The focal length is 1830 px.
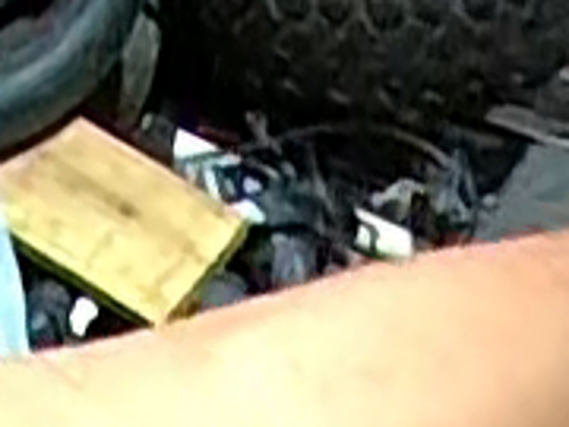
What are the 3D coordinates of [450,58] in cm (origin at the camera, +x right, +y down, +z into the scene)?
(9.1, -8.5, 99.8)

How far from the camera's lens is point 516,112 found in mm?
1027

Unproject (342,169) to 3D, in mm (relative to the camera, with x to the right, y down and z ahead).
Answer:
(34, -25, 1048)

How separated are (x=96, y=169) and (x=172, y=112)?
181 mm

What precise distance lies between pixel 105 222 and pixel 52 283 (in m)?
0.038

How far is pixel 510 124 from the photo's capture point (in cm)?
102.1

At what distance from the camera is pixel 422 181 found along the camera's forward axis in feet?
3.382

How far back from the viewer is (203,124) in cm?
106.0

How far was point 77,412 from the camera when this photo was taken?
0.506 ft

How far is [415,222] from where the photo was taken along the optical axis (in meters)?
1.048

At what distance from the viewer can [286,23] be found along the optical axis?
0.999m

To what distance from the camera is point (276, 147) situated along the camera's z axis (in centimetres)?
104.5

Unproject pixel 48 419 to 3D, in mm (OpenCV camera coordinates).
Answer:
(-19, 17, 153)

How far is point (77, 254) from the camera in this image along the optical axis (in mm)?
869
